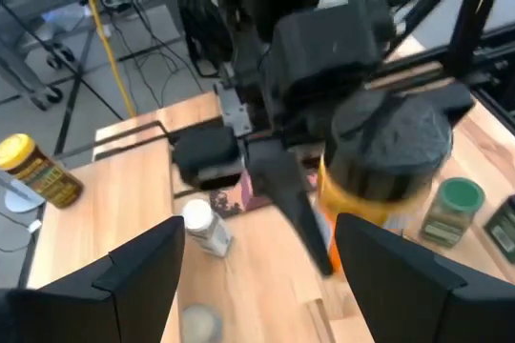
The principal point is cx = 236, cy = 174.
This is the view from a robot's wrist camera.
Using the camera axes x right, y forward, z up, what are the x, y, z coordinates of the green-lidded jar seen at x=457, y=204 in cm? [24.5, 33.9, -3.3]
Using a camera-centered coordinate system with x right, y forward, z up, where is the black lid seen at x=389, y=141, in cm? [5.8, 11.6, 1.3]
